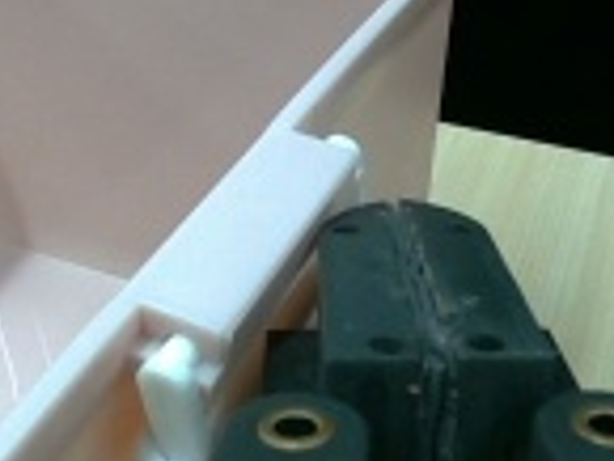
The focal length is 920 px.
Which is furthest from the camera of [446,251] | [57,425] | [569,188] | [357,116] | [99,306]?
[569,188]

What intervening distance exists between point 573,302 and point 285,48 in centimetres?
12.2

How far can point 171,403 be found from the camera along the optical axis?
70 mm

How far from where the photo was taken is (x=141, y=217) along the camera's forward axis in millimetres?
255

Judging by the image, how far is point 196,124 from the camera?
226mm

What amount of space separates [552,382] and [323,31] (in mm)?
132

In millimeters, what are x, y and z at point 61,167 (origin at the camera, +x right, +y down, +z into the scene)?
(-69, -18, 257)

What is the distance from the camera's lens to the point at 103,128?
24.1 centimetres

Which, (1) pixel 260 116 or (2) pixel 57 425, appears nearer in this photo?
(2) pixel 57 425

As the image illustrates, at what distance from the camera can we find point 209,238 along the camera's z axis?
0.08 m

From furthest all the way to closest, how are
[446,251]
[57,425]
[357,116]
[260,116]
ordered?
[260,116]
[357,116]
[446,251]
[57,425]

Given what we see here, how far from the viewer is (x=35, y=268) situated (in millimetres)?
275

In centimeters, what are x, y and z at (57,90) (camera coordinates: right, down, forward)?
(-6.5, -3.7, 24.1)

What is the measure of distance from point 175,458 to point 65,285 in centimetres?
20.6

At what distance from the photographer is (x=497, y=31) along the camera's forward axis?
0.77m

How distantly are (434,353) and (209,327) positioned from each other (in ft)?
0.06

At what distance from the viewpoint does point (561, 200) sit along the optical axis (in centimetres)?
30.4

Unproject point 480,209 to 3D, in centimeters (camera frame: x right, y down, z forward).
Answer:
(5.7, -0.7, 30.0)

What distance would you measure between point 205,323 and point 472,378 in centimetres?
2.2

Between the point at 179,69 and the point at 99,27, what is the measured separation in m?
0.02

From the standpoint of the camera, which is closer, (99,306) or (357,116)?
(357,116)

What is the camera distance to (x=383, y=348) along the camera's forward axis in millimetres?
76

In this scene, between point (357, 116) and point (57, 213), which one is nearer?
point (357, 116)
